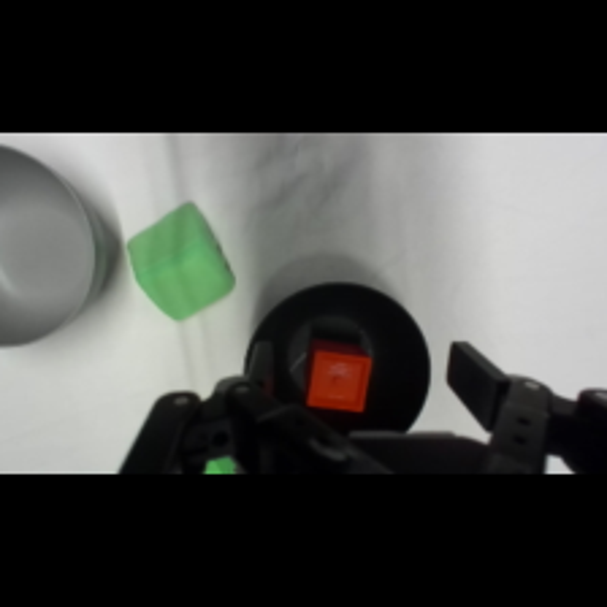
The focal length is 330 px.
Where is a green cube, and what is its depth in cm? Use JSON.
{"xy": [180, 258], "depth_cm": 30.3}
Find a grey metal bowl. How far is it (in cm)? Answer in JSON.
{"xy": [47, 245], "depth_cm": 34.1}
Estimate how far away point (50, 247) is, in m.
0.342
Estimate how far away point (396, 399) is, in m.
0.342
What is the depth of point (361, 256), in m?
0.351
